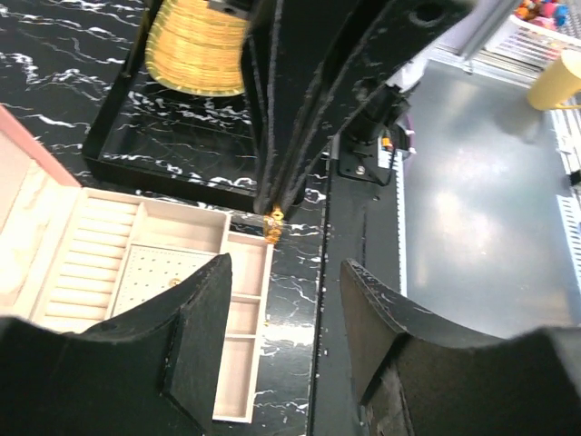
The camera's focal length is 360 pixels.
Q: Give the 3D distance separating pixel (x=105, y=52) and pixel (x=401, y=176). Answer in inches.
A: Approx. 21.2 in
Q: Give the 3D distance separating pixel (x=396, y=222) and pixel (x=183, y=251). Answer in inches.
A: Approx. 13.4 in
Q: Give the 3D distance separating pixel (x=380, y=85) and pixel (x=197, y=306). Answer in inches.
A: Approx. 3.6 in
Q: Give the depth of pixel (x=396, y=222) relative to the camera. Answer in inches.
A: Approx. 22.5 in
